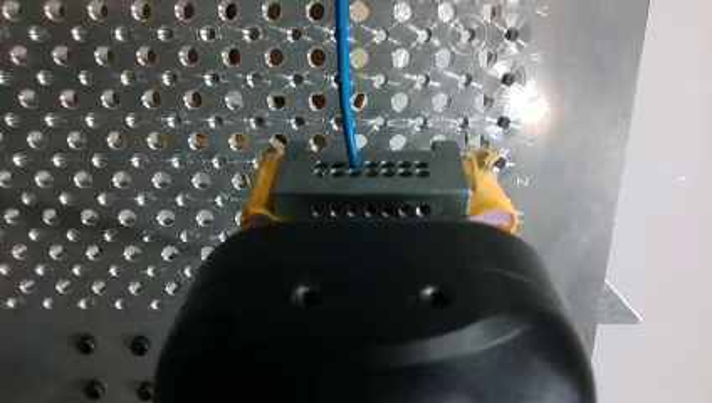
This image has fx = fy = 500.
Query: Along the viewing direction, how far away is the spot at 309,162 in centimetres? A rough figure will do. Number only.
Result: 13
Query: Along the viewing direction, how far away is the spot at 163,104 in centimetres? A rough figure will do. Number only.
Result: 24
Query: Along the viewing direction, how far away is the black connector at 370,190 in centimetres? A rough figure will do. Number only.
Result: 12
